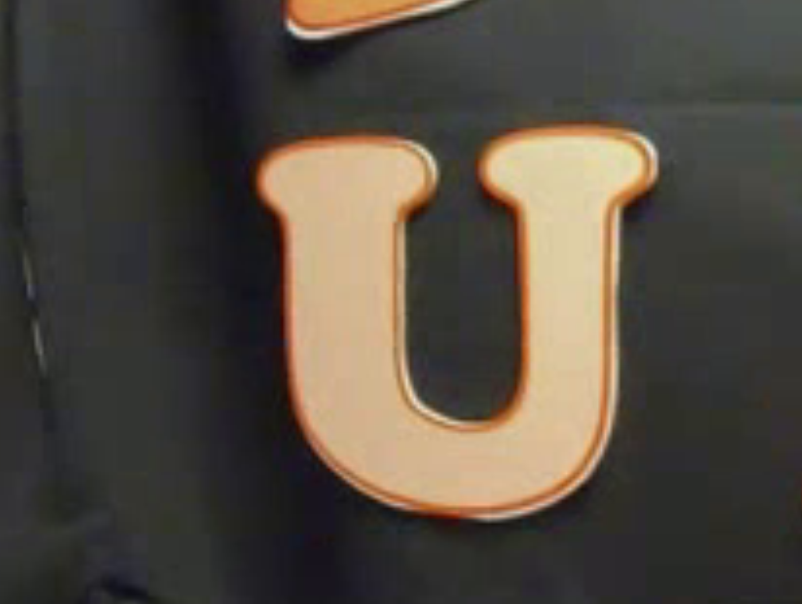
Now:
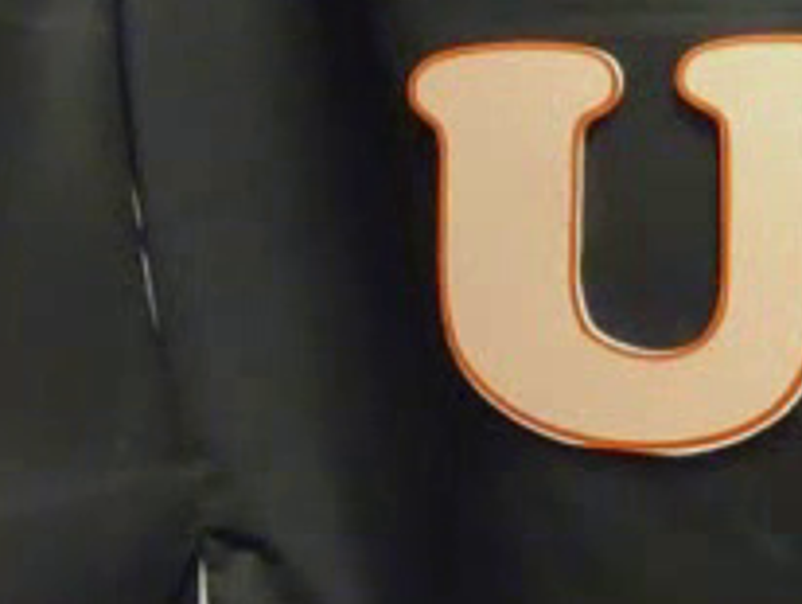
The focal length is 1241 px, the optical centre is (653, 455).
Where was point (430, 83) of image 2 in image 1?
[275, 176]
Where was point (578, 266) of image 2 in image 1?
[401, 345]
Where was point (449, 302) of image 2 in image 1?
[296, 377]
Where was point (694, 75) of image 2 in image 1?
[496, 166]
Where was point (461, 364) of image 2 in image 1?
[306, 434]
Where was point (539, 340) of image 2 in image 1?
[369, 413]
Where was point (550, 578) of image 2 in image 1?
out of view
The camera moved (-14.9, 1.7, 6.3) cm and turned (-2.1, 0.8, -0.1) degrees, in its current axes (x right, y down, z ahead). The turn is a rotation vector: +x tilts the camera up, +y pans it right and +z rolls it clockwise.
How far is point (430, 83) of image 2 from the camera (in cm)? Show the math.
In image 1: (275, 176)
Lens distortion: too large to triangulate
Estimated depth ≈ 84.1 cm
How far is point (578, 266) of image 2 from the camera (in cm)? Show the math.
In image 1: (401, 345)
Lens distortion: too large to triangulate
Estimated depth ≈ 83.9 cm
